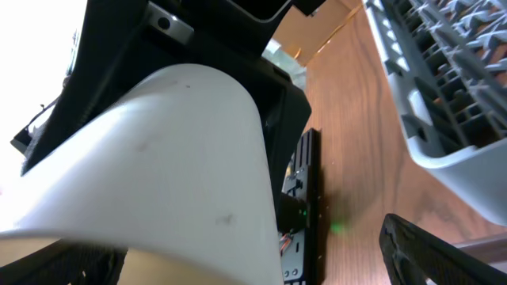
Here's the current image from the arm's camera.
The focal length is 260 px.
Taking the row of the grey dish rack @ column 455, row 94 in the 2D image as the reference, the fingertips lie below it.
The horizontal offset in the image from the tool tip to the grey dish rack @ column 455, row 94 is 242 millimetres right.
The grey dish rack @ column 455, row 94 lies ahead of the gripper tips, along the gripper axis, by 229 millimetres.
